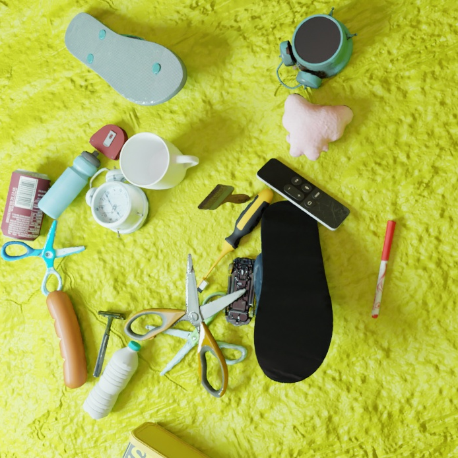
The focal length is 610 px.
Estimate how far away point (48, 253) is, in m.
0.99
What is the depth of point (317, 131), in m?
0.86
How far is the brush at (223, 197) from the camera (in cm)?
86.7
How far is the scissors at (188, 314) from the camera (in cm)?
92.6
